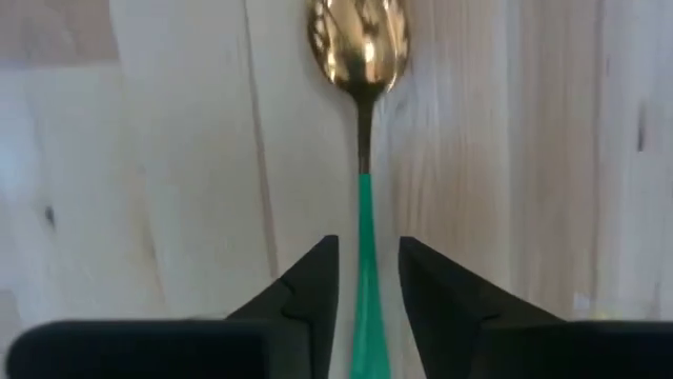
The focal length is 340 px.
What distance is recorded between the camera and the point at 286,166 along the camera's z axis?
0.121 m

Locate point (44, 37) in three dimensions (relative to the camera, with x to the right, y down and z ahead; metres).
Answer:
(-0.094, -0.049, 0.110)

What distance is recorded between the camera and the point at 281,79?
0.116 m

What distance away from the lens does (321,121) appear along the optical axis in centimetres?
11.9

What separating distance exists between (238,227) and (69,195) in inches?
2.34

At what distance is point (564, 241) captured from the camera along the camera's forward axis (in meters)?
0.130

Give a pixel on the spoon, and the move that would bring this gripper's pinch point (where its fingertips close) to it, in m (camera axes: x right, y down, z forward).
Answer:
(360, 126), offset (-0.002, -0.040, 0.011)

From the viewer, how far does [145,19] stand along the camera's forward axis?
0.111 metres

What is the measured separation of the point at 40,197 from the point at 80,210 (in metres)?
0.014

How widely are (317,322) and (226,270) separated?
7.4 centimetres

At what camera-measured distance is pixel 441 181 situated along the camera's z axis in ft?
0.408

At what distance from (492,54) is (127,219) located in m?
0.140

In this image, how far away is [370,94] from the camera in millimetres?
116

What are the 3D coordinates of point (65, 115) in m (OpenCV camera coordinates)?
(-0.091, -0.025, 0.115)

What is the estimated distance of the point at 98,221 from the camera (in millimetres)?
122
